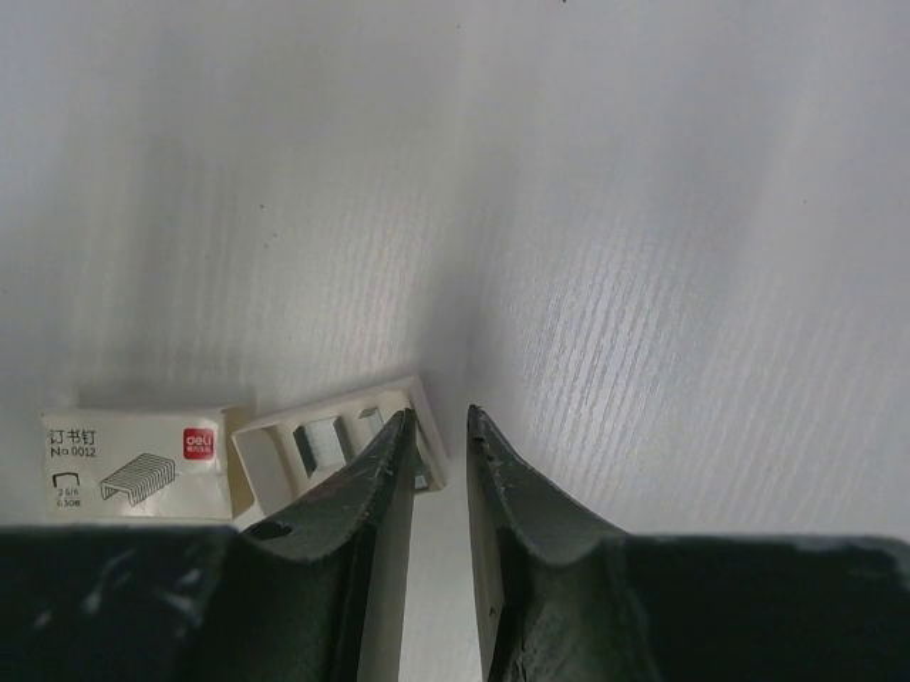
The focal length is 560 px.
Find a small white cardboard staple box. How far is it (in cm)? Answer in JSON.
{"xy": [140, 465], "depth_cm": 14.9}
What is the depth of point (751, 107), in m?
0.141
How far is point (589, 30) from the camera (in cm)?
13.9
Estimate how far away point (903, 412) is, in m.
0.155
